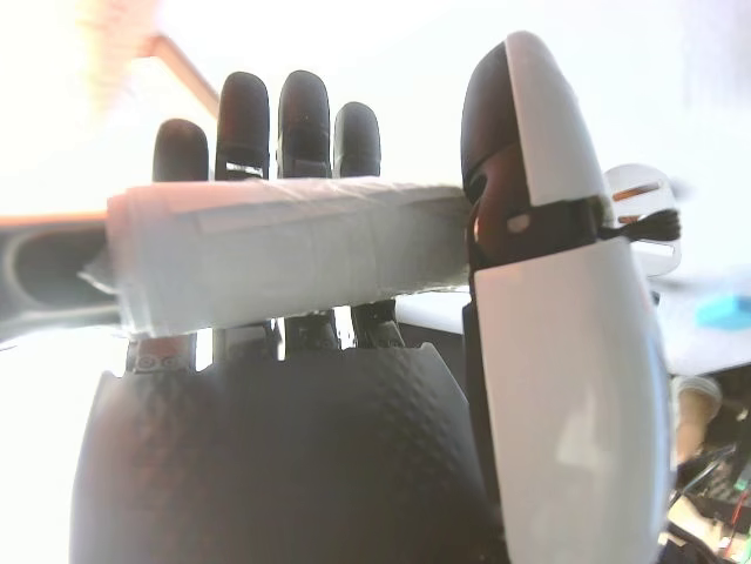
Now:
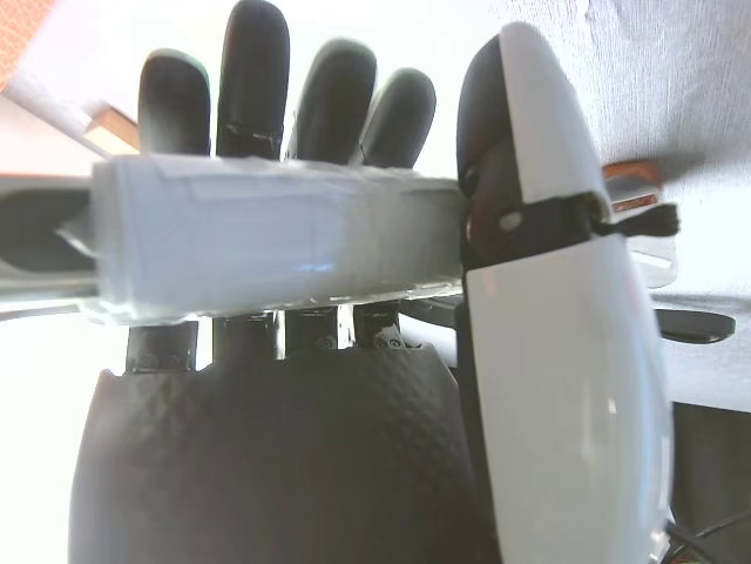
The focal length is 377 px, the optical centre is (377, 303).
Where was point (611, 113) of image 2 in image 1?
[642, 147]
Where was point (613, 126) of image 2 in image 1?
[638, 156]
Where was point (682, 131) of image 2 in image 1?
[682, 169]
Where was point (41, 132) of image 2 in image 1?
[51, 38]
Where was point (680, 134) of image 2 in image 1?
[679, 171]
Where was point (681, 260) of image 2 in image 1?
[638, 254]
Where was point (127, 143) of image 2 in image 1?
[176, 75]
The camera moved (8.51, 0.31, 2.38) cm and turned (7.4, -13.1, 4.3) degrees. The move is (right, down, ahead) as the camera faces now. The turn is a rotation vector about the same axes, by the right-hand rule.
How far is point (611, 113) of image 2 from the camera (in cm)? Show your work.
Same point in image 1: (642, 147)
Lens distortion: too large to triangulate
Depth ≈ 14.4 cm
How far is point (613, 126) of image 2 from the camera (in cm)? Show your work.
Same point in image 1: (638, 156)
Lens distortion: too large to triangulate
Depth ≈ 14.9 cm
